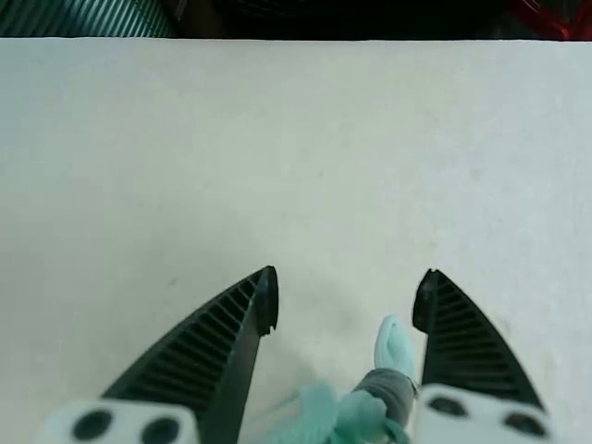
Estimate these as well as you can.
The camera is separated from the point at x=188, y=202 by 29.9 cm.
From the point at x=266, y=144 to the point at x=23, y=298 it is 20.1 cm.
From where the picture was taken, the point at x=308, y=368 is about 26.5 cm away.
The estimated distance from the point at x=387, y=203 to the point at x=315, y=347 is 10.7 cm.
